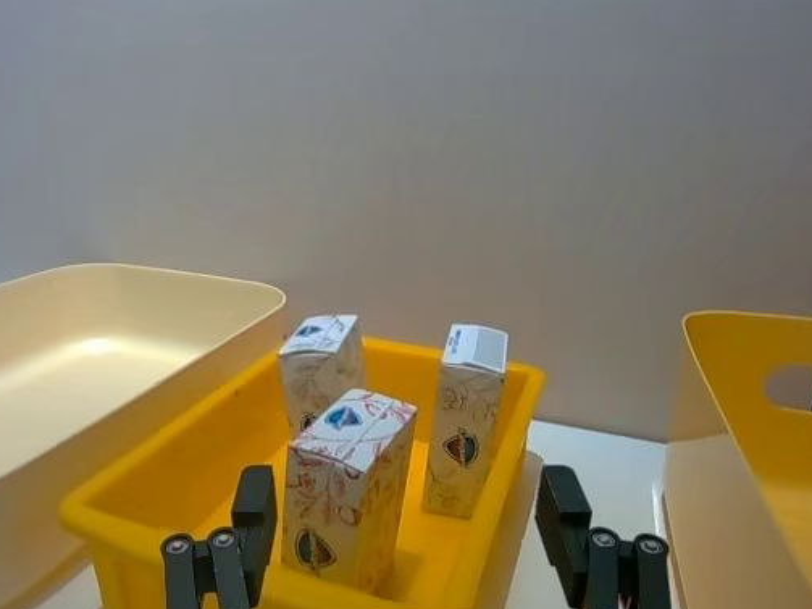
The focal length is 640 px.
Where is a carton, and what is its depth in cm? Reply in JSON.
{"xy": [472, 378], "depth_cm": 33.8}
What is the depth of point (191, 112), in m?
0.515
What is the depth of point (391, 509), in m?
0.299
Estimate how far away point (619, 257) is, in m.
0.435
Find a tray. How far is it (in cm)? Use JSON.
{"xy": [55, 367], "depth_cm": 56.9}
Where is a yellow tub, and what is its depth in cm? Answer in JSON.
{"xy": [175, 483], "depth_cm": 33.6}
